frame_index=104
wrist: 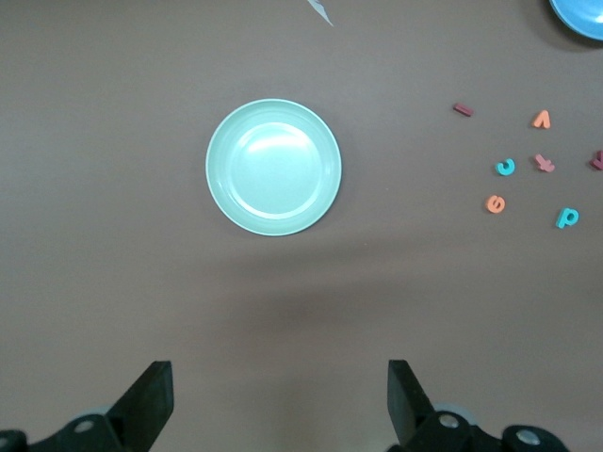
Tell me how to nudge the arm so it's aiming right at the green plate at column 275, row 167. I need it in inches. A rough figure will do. Shift it 1 inch to the left and 5 inches up.
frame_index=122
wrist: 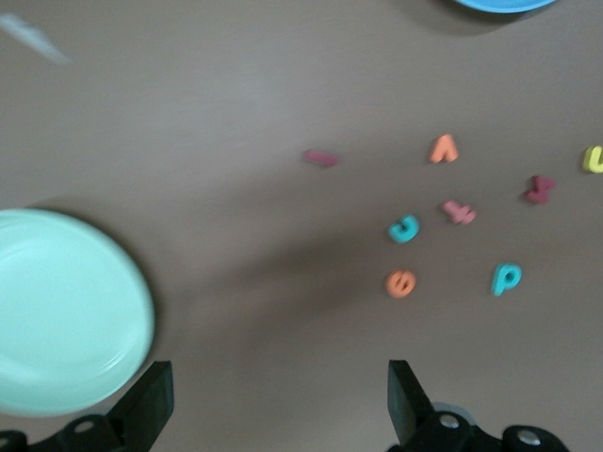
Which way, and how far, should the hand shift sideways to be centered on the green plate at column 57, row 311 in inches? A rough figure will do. For the green plate at column 57, row 311: 9 inches to the left.
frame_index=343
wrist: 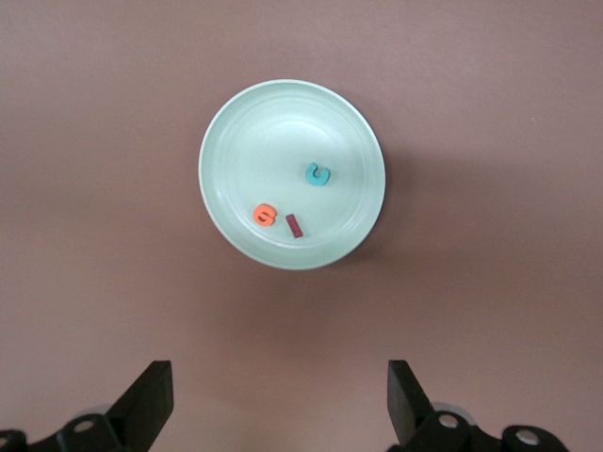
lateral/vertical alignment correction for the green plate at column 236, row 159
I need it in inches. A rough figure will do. That's 3 inches to the left and 5 inches up.
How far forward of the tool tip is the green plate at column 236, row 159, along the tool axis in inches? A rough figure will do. 10 inches forward.
